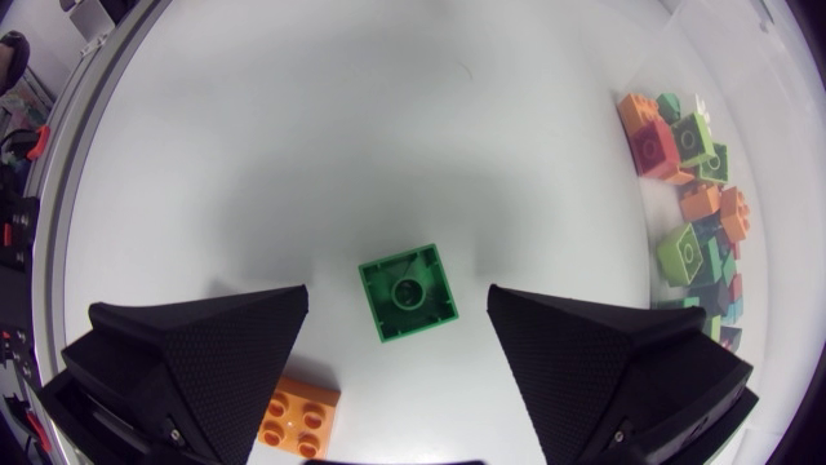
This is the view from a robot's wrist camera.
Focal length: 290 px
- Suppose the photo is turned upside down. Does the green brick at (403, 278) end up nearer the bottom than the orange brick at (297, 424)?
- yes
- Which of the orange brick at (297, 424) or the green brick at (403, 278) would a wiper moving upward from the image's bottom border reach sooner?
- the orange brick
